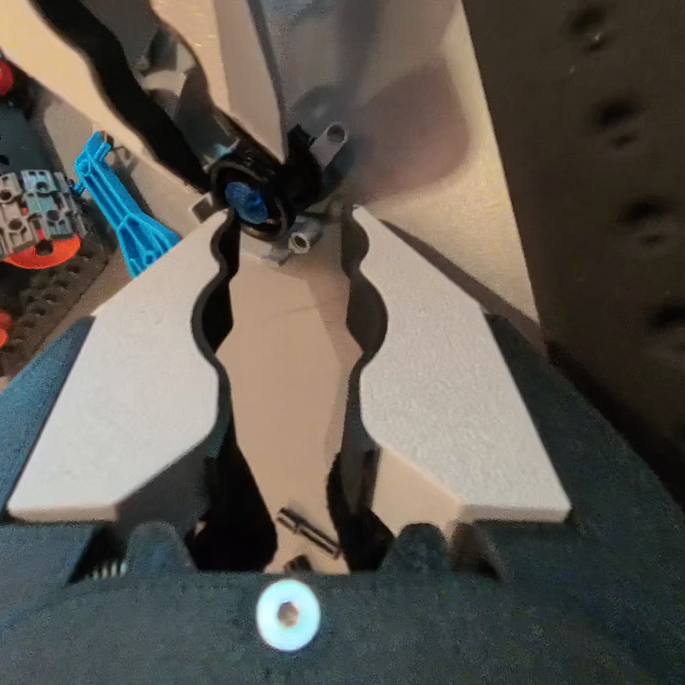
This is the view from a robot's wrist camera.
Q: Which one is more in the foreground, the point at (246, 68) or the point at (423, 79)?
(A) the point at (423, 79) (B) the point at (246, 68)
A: B
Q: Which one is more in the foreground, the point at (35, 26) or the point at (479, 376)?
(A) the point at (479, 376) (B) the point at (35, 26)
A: A
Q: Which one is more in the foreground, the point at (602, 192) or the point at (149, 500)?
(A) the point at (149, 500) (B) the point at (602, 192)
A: A
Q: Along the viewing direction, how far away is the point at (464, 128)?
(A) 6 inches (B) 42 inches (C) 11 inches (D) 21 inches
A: A
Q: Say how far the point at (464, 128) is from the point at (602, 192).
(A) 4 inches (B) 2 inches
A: B
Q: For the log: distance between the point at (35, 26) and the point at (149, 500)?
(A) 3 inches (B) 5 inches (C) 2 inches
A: B
